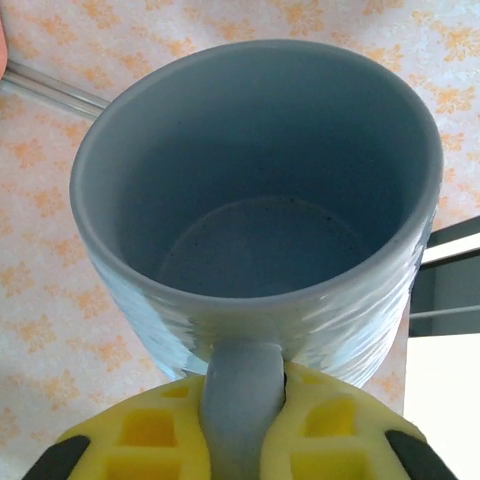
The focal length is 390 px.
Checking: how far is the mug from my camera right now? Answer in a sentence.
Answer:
The z-distance from the camera to the mug is 6.1 inches.
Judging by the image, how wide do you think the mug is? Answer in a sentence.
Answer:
The width of the mug is 3.3 inches.
